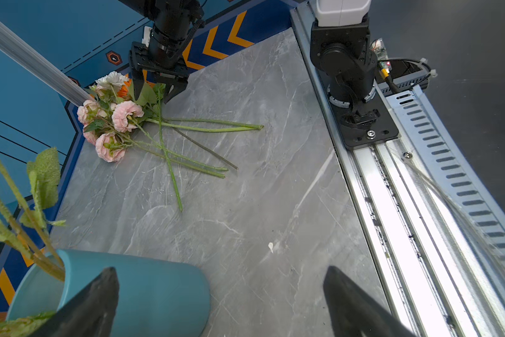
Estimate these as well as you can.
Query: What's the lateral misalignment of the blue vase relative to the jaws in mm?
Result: The lateral move that lines the hand up with the blue vase is 61 millimetres to the left.
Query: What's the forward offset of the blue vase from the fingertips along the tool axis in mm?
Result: Depth-wise, along the approach, the blue vase lies in front of the fingers by 77 millimetres.
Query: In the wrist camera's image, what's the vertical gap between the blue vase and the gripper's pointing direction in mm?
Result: In the wrist camera image, the vertical offset of the blue vase from the gripper's pointing line is 153 millimetres down.
